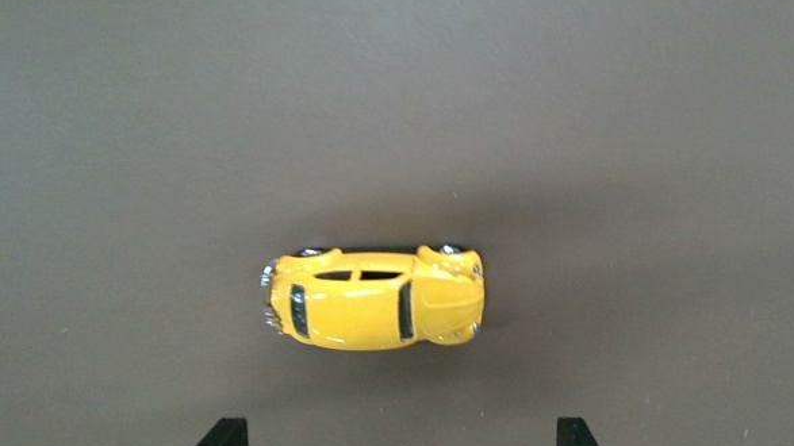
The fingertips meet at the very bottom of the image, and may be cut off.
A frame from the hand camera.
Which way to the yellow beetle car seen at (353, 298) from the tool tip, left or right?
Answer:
Left.
